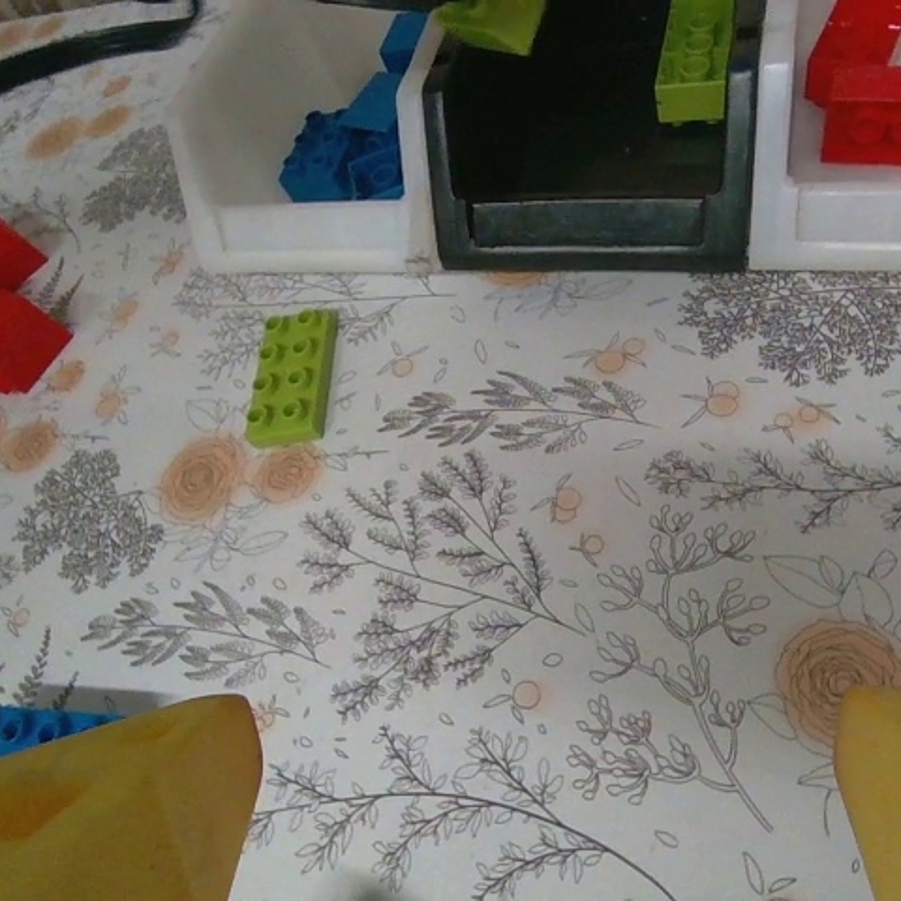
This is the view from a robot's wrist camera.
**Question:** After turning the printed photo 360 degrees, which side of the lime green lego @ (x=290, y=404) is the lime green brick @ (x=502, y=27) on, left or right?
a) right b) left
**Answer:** a

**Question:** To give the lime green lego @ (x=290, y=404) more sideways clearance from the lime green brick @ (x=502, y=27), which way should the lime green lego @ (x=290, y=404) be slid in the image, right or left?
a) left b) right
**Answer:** a

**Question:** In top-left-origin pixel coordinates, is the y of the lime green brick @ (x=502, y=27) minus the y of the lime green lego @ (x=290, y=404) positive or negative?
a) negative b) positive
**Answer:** a

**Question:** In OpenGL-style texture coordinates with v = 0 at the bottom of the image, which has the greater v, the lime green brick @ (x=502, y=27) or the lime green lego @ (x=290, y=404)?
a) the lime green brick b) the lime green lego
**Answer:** a

